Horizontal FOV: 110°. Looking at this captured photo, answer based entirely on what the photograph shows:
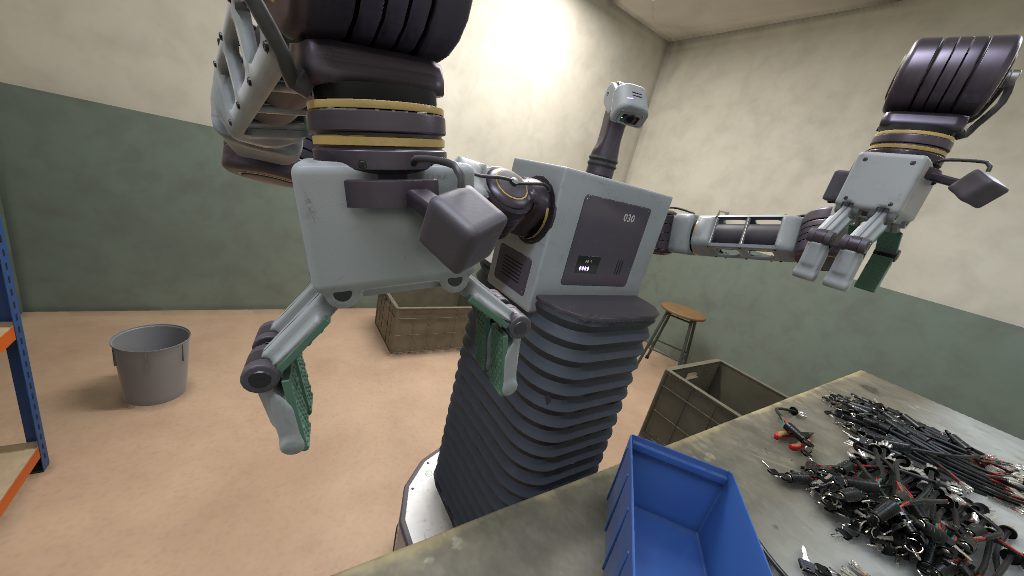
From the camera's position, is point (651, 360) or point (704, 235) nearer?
point (704, 235)

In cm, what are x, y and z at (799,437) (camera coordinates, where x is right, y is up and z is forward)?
(68.6, -35.7, 86.1)

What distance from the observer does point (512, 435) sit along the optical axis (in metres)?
0.810

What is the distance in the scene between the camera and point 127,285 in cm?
203.2

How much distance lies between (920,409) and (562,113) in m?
2.812

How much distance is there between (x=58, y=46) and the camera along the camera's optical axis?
5.291 feet

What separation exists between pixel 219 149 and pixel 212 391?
4.362 ft

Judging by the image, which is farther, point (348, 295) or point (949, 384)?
point (949, 384)

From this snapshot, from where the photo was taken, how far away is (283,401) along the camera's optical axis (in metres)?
0.180

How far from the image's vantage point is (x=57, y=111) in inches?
66.02

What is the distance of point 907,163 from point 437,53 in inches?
18.91

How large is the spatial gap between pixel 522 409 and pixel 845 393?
1.262 meters

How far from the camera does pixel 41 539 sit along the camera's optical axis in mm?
999

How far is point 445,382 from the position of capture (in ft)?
6.979

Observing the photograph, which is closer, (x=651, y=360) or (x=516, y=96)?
(x=516, y=96)

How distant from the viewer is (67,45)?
5.329 ft

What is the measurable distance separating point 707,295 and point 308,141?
320.6cm

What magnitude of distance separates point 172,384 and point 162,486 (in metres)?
0.488

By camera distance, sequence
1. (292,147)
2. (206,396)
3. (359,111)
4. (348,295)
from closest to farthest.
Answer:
1. (359,111)
2. (348,295)
3. (292,147)
4. (206,396)

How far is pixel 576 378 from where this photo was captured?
72.8cm

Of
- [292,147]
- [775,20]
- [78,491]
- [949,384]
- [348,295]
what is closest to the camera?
[348,295]

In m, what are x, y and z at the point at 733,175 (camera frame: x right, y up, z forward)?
(1.770, 0.899, 2.881)

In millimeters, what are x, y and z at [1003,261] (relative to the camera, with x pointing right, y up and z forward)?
(2477, 134, 1818)
